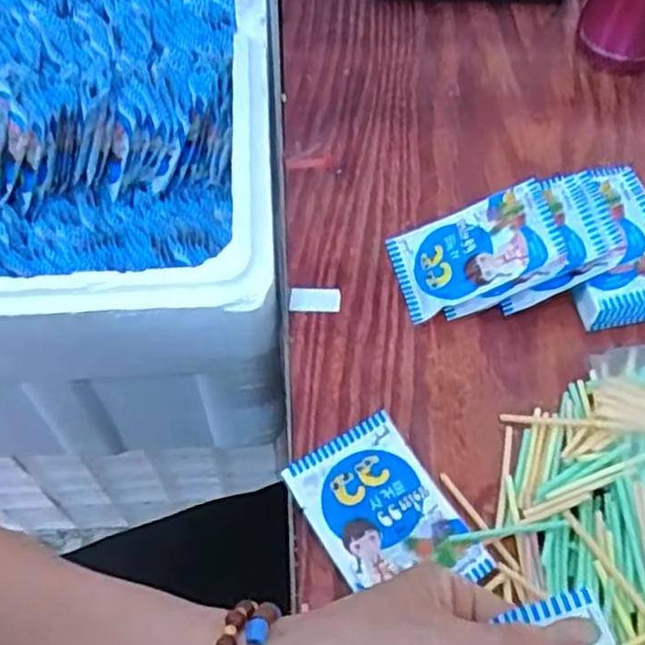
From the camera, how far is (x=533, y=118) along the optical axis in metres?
0.559

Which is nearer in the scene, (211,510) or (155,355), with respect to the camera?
(155,355)

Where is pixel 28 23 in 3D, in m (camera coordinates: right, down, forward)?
(-0.259, -0.264, 0.636)

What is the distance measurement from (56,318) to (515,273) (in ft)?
0.931

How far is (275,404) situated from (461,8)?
14.81 inches

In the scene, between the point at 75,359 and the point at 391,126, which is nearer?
the point at 75,359

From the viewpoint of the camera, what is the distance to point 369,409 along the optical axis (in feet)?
1.412

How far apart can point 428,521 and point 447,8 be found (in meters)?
0.450

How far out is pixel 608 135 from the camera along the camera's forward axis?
551 millimetres

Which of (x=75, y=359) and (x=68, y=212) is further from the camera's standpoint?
(x=68, y=212)

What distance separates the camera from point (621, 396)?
0.410 metres

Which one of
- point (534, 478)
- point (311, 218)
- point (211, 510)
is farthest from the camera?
point (211, 510)

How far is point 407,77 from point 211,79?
0.519ft

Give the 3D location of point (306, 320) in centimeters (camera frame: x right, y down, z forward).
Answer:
(-1.0, -0.1, 46.7)

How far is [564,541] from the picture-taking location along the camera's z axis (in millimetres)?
379

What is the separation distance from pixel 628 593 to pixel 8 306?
1.256 feet

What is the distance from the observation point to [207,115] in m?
0.588

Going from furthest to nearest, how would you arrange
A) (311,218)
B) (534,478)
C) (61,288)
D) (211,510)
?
1. (211,510)
2. (311,218)
3. (61,288)
4. (534,478)

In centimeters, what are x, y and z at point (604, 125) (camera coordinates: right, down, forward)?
(21.7, -15.1, 55.5)

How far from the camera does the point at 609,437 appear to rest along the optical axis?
0.402m

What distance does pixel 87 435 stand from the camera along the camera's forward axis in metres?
0.592

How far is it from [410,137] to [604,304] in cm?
20.1

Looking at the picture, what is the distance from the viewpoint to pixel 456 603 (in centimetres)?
29.5
